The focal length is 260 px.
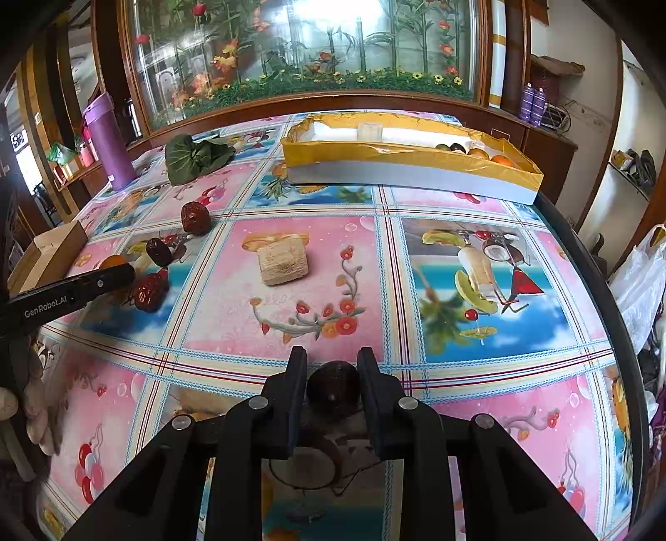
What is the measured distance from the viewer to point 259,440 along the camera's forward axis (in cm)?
6.5

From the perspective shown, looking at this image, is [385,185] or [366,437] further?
[385,185]

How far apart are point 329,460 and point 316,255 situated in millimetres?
133

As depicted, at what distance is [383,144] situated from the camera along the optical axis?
0.662 feet

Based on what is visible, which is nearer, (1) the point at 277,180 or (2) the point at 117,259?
(2) the point at 117,259

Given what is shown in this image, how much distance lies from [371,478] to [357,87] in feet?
4.297

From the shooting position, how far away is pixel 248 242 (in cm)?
19.8

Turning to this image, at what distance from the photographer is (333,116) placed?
1.103ft

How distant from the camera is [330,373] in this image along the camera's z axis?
11.0cm

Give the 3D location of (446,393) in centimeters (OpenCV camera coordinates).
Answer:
(5.9, 5.4, 11.2)

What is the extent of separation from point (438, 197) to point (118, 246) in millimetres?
358

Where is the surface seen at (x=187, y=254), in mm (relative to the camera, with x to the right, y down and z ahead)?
(-122, -28, 196)

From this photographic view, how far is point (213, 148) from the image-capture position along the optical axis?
323 millimetres

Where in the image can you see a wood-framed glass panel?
[308,54]

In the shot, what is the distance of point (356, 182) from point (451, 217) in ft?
0.326

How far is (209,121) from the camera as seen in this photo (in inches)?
38.67

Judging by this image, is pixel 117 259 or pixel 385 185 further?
pixel 385 185

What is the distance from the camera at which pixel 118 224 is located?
0.262m
